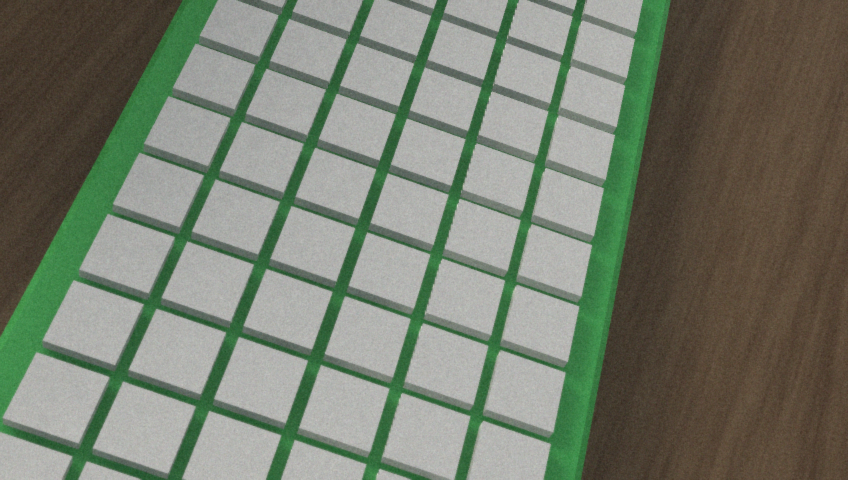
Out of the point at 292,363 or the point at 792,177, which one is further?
the point at 792,177

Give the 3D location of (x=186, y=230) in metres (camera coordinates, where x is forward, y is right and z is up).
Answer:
(0.285, -0.055, 0.002)

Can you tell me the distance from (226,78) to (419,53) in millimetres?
55

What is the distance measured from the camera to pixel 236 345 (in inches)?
10.57

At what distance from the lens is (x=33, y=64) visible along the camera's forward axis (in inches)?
12.53

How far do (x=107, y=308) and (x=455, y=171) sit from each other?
0.307 ft

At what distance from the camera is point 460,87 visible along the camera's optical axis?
0.325 meters

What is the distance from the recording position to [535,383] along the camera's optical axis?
281 millimetres

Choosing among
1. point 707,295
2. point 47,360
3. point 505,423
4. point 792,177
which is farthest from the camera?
point 792,177

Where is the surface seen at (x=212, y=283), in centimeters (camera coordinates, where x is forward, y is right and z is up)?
(27.6, -4.7, -1.0)

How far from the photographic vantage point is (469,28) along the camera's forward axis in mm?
342

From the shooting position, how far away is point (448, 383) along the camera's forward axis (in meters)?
0.276

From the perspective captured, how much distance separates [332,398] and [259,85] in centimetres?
8.8

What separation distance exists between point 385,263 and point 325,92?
5.5 cm

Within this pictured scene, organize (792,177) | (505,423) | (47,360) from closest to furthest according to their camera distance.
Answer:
1. (47,360)
2. (505,423)
3. (792,177)

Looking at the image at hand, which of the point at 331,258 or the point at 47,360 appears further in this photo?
the point at 331,258

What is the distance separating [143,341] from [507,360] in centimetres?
8.2

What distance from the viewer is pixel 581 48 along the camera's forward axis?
1.129ft

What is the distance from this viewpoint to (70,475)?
247 mm

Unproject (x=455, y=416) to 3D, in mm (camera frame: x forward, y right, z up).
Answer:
(271, 7, -39)

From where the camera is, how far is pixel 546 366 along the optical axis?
0.932 ft

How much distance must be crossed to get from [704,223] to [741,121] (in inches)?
1.71
